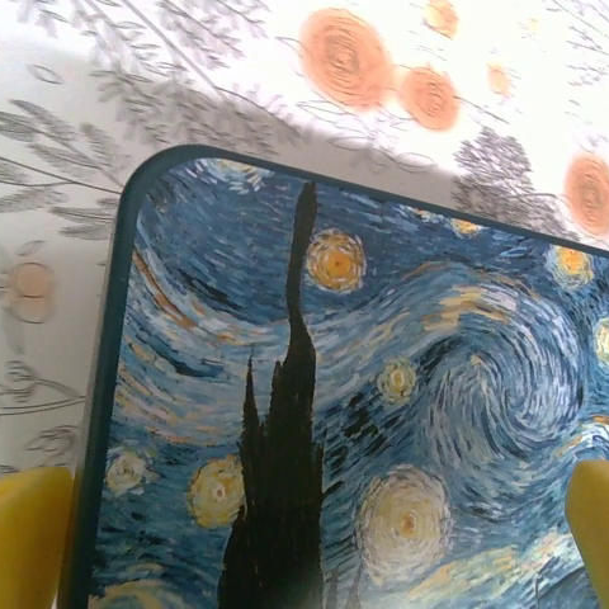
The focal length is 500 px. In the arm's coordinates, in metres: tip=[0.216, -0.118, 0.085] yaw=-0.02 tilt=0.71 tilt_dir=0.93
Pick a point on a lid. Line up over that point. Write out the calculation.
Lid: at (410, 381)
Going straight down, the gripper lands at: (322, 486)
Error right in the image ≈ 0.020 m
Error up in the image ≈ 0.019 m
Image right, in the arm's axes = (cos(yaw), sin(yaw)) = (cos(-0.02), sin(-0.02)) = (1.000, -0.020)
Image up, in the arm's axes = (-sin(yaw), cos(yaw)) = (0.020, 1.000)
Move = error right × image right + error up × image up = 0.020 × (1.000, -0.020) + 0.019 × (0.020, 1.000) = (0.020, 0.019) m
New position = tip + move = (0.216, -0.118) + (0.020, 0.019) = (0.236, -0.099) m
Length of the move = √(0.020² + 0.019²) = 0.028 m
Already lined up (within 0.02 m)? 0.028 ≥ 0.02, so no
